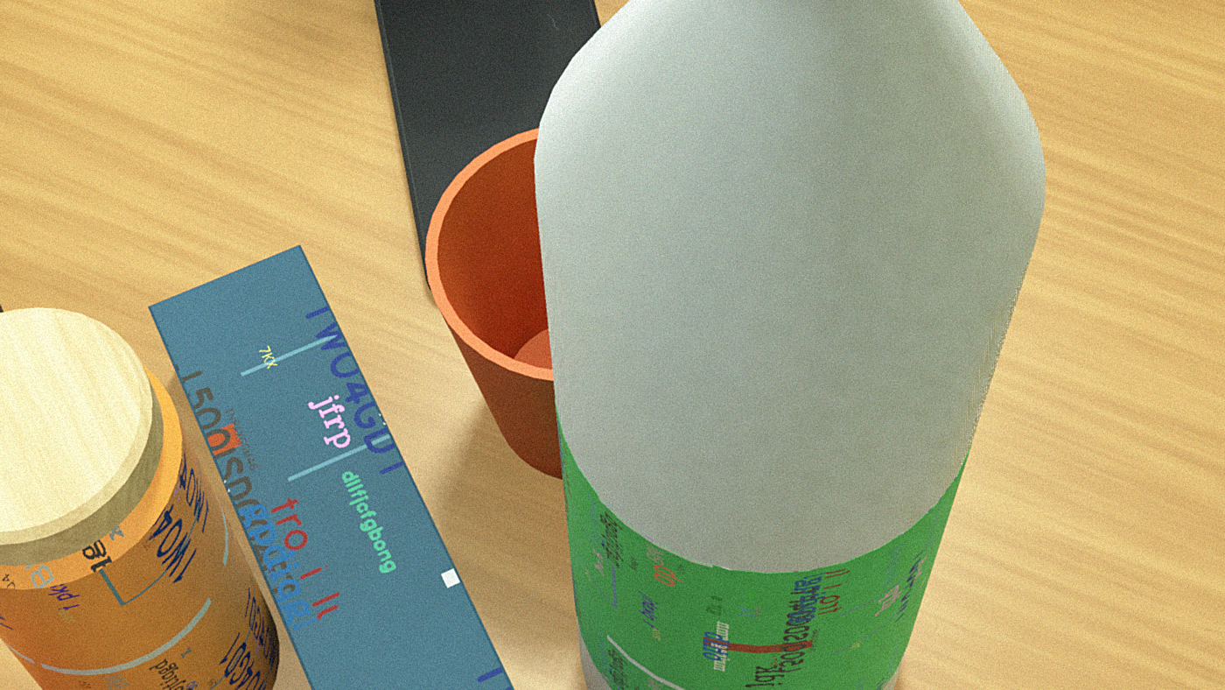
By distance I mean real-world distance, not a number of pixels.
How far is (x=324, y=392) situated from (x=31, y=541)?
150mm

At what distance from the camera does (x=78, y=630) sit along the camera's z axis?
16.98 inches

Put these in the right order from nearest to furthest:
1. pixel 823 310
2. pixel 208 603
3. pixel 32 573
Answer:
pixel 823 310
pixel 32 573
pixel 208 603

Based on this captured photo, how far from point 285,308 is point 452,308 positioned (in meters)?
0.075

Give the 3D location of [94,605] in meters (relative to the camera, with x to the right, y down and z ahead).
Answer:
(-0.112, 0.056, 0.423)

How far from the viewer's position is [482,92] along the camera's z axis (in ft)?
2.044

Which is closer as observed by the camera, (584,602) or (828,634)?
(828,634)

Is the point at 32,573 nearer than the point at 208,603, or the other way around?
the point at 32,573

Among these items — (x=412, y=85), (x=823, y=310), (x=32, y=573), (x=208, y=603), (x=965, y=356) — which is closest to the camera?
(x=823, y=310)

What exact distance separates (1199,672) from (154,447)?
29.2cm

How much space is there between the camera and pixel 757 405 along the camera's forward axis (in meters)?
0.323

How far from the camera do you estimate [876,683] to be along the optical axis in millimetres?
477

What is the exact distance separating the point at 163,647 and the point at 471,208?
0.143m

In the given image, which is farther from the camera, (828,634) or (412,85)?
(412,85)

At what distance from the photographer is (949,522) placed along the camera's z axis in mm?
557

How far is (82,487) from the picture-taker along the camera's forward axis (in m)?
0.398

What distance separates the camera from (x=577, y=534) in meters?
0.435

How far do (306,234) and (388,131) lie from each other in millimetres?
45

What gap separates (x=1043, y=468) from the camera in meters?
0.564

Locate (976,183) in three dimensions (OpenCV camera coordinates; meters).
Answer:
(0.058, -0.026, 0.310)

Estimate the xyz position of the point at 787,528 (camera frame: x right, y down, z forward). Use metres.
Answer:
(0.033, 0.034, 0.365)

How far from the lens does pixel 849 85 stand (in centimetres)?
28.8

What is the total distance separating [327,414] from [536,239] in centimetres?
7.7
